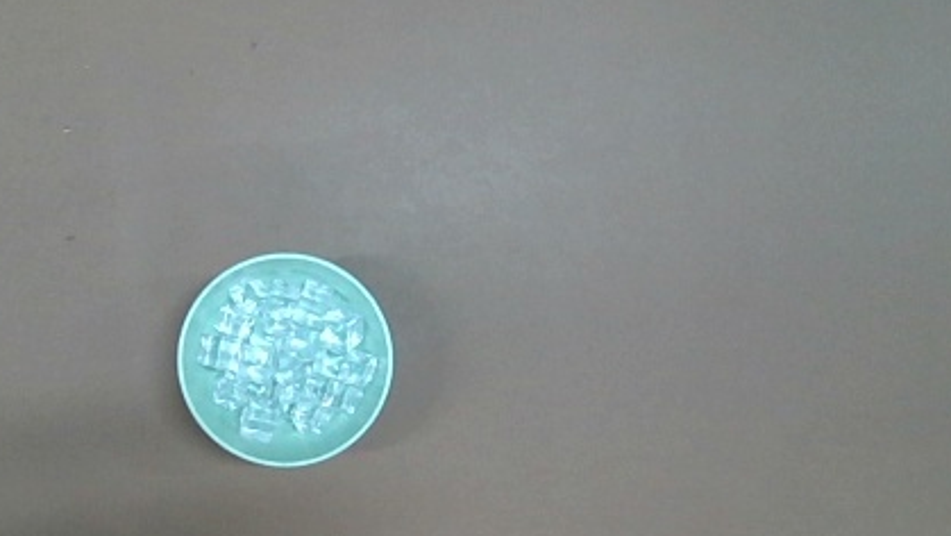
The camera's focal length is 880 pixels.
**Question:** Does a 100 millimetres opening suffice to grasp the green bowl across its width? Write 1 for yes and 0 for no.
**Answer:** 0

**Question:** How far off is the green bowl from whoever took this picture? Use millimeters. Roughly is fine.
**Answer:** 576 millimetres.

